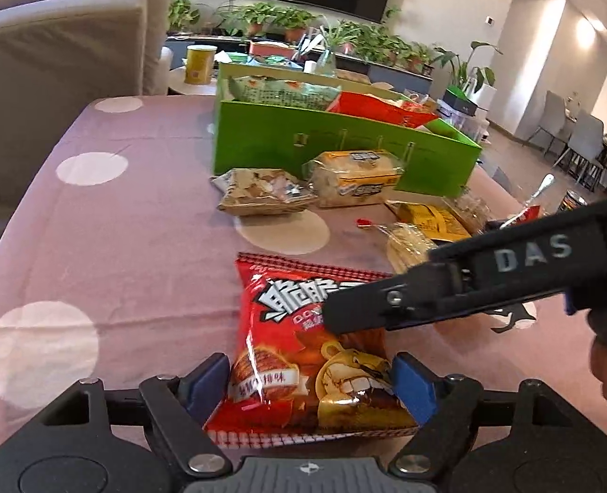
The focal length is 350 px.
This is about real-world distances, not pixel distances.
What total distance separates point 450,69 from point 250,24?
71.26 inches

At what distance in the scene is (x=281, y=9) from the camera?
203.7 centimetres

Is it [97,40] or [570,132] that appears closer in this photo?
[97,40]

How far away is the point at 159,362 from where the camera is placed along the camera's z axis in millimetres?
149

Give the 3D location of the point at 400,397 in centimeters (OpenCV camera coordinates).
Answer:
(3.7, 5.6, 12.1)

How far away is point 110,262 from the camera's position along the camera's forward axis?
0.625 ft

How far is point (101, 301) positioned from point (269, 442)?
118mm

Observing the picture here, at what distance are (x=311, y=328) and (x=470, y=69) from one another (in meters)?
3.44

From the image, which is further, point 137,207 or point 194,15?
point 194,15

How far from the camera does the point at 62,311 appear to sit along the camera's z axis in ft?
0.51

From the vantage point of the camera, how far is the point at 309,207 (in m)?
0.28

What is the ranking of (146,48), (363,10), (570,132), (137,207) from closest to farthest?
1. (137,207)
2. (146,48)
3. (363,10)
4. (570,132)

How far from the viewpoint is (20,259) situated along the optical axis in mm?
172

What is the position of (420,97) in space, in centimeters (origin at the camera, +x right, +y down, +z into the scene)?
(91.3, -119.6, 251.5)

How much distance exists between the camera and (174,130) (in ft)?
1.19

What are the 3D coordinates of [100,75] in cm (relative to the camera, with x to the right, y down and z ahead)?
(-32.7, -28.5, 45.6)

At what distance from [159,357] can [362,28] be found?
2795 millimetres

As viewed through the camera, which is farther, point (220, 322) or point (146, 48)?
point (146, 48)

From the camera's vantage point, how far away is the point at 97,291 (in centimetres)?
17.1

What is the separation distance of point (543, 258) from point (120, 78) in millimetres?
610

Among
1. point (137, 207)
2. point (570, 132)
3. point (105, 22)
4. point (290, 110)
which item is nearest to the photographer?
point (137, 207)

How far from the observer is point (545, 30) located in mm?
2757

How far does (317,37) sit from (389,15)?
1.69 m
